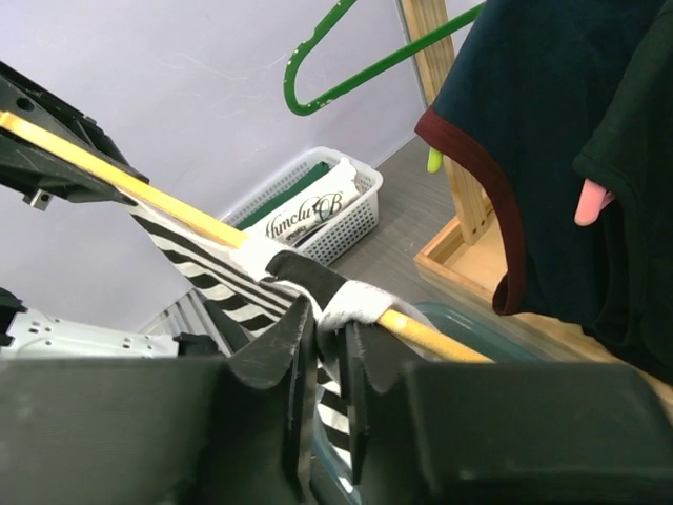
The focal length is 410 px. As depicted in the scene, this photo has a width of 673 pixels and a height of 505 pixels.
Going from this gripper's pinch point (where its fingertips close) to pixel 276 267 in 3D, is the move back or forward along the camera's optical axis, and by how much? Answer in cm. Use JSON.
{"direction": "back", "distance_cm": 2.6}

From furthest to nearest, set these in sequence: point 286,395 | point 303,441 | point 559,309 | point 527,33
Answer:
point 559,309, point 527,33, point 303,441, point 286,395

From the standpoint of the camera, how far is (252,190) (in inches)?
34.86

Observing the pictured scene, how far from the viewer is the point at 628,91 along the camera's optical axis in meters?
0.185

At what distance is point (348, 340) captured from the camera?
9.4 centimetres

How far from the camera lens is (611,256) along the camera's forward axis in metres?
0.290

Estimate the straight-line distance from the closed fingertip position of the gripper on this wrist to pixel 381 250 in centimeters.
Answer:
62.2

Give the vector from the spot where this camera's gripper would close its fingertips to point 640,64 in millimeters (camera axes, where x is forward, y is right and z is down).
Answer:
(31, 137, -101)

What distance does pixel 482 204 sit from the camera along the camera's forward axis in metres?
0.657

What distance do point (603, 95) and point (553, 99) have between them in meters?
0.035

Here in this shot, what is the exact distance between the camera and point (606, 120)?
0.633 ft

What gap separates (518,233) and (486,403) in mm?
336

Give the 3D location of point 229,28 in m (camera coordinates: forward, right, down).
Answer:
(0.716, -0.190, -0.391)

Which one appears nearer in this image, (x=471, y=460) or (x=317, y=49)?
(x=471, y=460)

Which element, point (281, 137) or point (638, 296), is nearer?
point (638, 296)

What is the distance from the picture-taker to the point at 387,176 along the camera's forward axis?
0.909m

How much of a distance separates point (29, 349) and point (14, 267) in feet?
1.057

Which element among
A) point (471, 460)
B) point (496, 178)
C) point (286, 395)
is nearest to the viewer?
point (471, 460)

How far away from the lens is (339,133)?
0.936 m

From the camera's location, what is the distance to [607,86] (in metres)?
0.254

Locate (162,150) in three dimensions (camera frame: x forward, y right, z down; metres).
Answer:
(0.749, -0.321, -0.185)

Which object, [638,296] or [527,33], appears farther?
[638,296]

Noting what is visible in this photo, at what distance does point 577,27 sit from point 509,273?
20.7cm

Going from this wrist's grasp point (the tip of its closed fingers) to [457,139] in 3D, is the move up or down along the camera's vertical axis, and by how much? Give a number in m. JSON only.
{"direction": "up", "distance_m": 0.087}

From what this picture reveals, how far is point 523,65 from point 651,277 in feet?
0.536

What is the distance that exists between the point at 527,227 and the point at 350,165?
512 mm

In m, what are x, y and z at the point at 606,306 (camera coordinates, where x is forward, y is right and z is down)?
(0.360, 0.237, 0.048)
